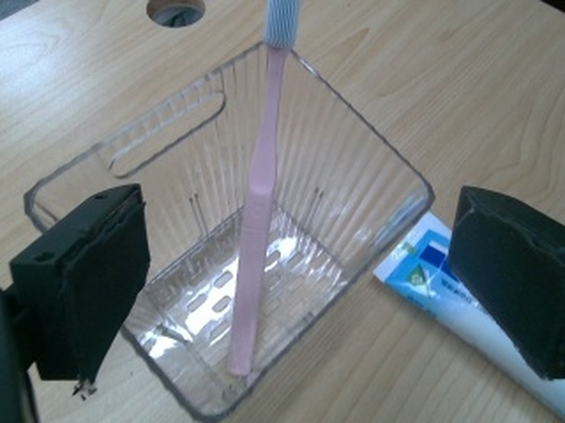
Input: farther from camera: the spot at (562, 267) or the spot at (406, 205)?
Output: spot at (406, 205)
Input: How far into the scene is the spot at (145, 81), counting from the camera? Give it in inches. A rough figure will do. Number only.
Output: 11
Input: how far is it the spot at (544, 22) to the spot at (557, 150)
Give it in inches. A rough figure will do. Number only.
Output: 6
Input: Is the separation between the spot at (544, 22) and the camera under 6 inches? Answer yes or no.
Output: No
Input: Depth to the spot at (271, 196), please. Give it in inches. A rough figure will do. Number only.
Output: 7
